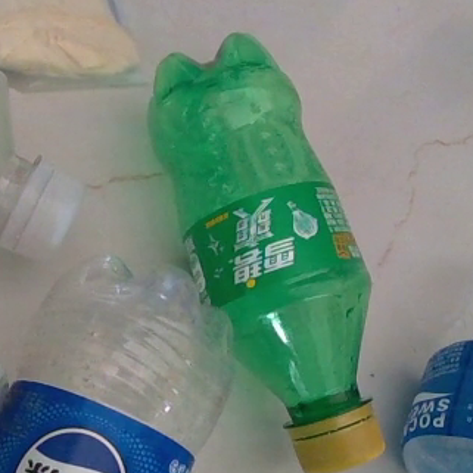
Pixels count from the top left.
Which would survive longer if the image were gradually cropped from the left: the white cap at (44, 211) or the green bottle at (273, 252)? the green bottle
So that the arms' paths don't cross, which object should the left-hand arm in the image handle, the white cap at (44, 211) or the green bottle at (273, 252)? the white cap
